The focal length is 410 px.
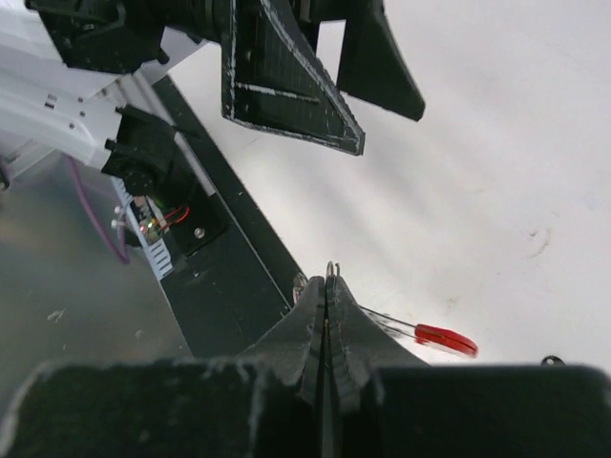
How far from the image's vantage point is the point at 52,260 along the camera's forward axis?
2.074 feet

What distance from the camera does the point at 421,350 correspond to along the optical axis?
0.426m

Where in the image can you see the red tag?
(445, 338)

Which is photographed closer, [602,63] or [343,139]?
[343,139]

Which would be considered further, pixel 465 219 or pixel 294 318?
pixel 465 219

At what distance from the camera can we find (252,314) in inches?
19.54

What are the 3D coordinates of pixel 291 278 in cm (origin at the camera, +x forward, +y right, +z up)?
(50.4, -1.6, -6.0)

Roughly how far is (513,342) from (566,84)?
337mm

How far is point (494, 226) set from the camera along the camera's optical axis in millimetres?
456

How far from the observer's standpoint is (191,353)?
0.501 meters

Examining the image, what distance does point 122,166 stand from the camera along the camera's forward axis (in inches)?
19.12

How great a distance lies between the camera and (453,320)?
428 millimetres

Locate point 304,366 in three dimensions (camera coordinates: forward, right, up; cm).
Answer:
(7.0, 0.0, -2.3)

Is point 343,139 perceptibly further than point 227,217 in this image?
No

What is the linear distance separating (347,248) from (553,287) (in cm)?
22.8

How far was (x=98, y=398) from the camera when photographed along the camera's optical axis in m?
0.032

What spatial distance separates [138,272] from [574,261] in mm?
536

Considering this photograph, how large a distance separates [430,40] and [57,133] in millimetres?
500
